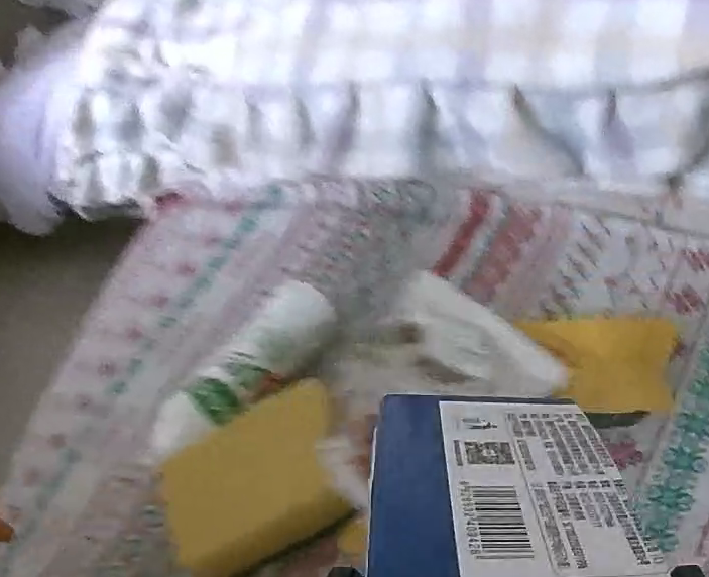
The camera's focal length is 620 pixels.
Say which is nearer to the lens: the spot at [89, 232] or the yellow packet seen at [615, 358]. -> yellow packet seen at [615, 358]
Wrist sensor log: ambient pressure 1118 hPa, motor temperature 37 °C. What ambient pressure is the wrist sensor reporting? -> The wrist sensor reports an ambient pressure of 1118 hPa.
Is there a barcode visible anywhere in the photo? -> Yes, a barcode is visible.
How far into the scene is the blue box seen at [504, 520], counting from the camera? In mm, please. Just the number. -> 107
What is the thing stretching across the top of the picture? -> It is a pale checked fabric with a gathered, ruffled edge.
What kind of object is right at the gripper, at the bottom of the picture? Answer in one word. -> Box
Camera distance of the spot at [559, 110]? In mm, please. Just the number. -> 278
